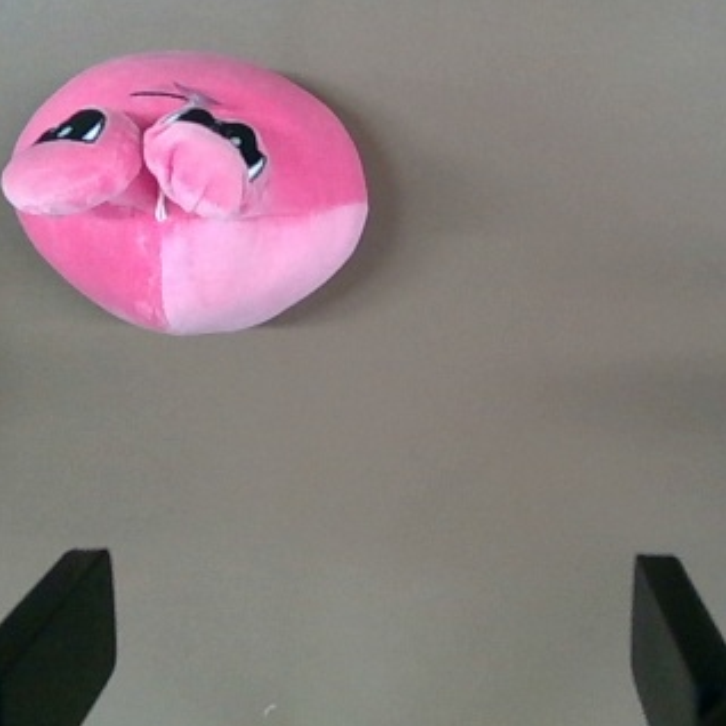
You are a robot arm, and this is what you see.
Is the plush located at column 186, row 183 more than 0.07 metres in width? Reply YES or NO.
YES
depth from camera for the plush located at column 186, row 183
Around 14.5 inches
